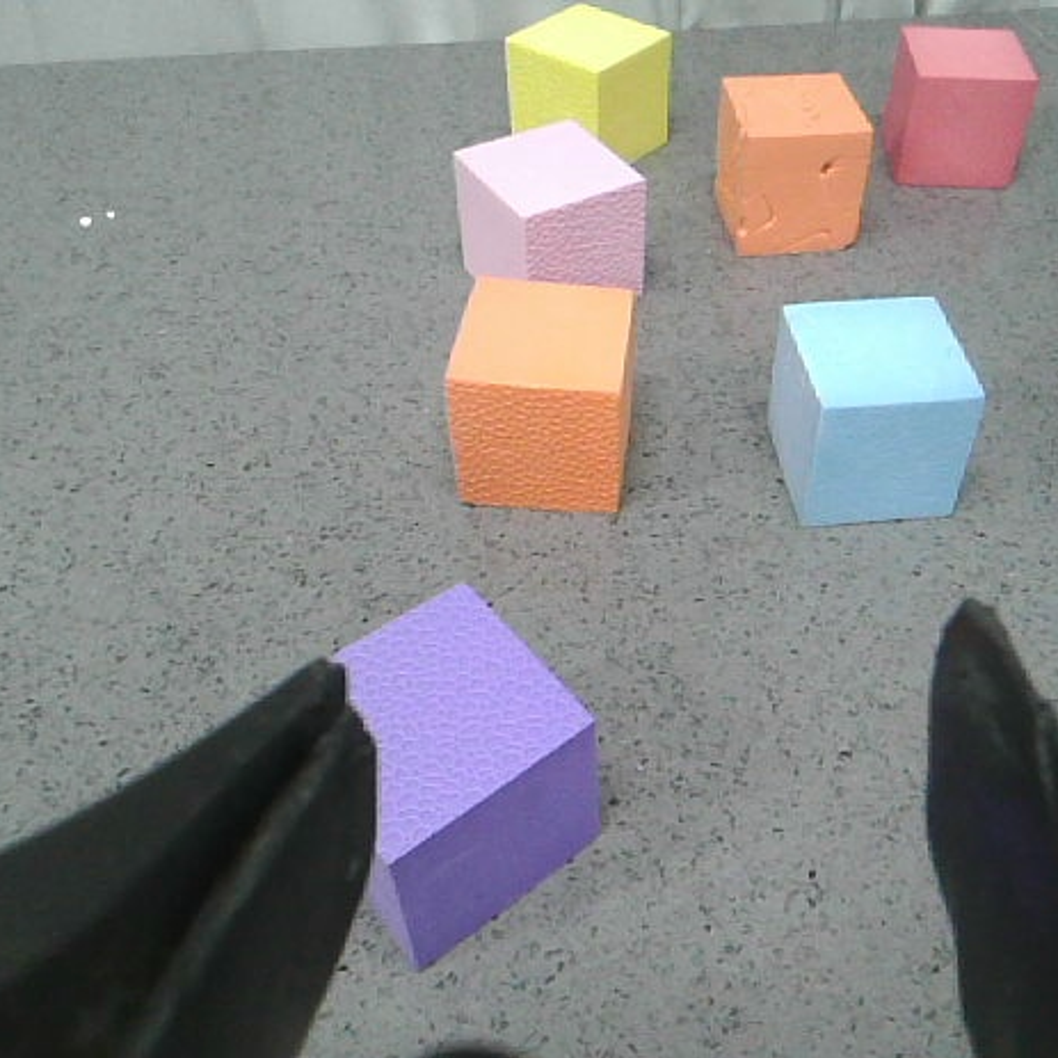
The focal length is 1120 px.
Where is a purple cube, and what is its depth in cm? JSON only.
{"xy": [487, 743], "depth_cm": 27.4}
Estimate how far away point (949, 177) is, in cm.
58.9
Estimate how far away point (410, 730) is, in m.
0.28
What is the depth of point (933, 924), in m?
0.31
